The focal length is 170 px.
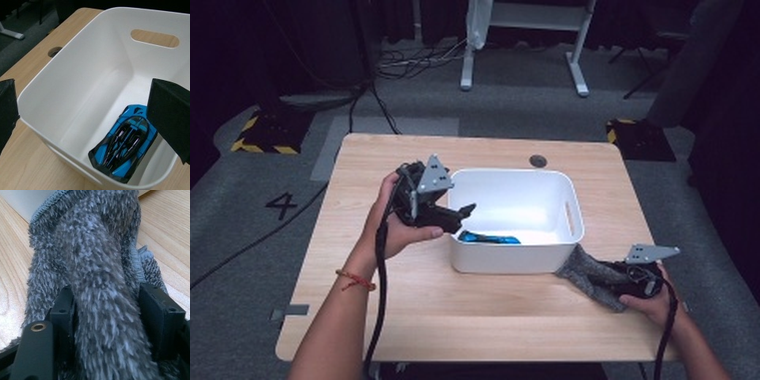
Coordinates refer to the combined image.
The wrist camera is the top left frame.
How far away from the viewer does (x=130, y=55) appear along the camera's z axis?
1.244ft

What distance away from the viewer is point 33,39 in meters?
1.753

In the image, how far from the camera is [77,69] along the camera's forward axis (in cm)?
31.3

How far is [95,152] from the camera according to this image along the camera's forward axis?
0.879ft

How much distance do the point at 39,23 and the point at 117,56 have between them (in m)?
1.851

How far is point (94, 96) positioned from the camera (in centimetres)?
37.3

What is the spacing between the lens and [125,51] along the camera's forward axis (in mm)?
377

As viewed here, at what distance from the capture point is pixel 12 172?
0.964 ft

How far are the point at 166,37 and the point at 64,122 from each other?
355 millimetres

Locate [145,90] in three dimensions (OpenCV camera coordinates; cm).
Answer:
(10.4, -0.9, 37.7)

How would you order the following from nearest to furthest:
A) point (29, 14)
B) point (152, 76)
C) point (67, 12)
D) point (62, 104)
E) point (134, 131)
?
point (134, 131)
point (62, 104)
point (152, 76)
point (67, 12)
point (29, 14)

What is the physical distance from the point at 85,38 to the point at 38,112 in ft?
0.501

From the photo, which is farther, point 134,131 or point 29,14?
point 29,14

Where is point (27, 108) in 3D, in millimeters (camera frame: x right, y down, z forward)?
(-94, 19, 228)

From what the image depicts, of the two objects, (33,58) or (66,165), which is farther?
(33,58)

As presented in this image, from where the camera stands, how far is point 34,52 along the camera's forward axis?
505mm

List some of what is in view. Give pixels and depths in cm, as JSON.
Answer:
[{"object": "bin", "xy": [158, 21], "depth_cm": 29.9}]

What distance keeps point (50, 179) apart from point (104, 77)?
0.237 m
